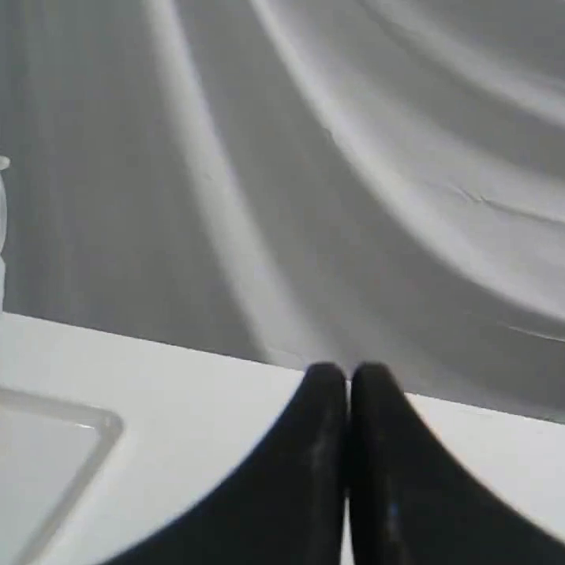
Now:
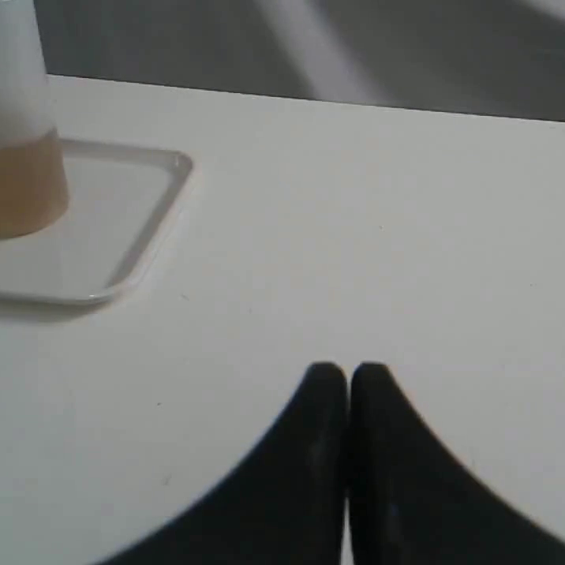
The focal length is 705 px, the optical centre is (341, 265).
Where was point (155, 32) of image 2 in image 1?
[111, 273]
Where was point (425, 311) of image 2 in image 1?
out of view
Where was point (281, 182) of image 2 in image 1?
[211, 448]
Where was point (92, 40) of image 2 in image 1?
[49, 275]
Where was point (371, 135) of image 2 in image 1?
hidden
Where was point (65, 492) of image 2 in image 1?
out of view
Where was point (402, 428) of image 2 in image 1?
on the gripper
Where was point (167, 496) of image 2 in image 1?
out of view
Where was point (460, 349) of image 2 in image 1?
out of view
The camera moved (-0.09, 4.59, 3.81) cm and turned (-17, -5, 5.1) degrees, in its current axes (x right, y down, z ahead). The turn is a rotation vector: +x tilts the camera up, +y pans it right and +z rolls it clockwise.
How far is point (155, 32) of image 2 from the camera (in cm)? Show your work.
Same point in image 1: (111, 273)
Lens distortion: small
Without the rotation = (111, 273) rotated by (17, 5, -5.1) degrees = (163, 79)
Shift in y = 79 - 32 = 47 px
Pixels from centre = 79 - 265 = -186 px
Depth = (focal length × move down - pixels from centre × move ahead) / shift = (705 × 4.59 - (-186) × 3.81) / 47 = (3235.95 - (-708.66)) / 47 = 3944.61 / 47 = 83.9 cm
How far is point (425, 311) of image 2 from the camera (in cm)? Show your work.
Same point in image 1: out of view, so can't triangulate
Depth ≈ 44.1 cm
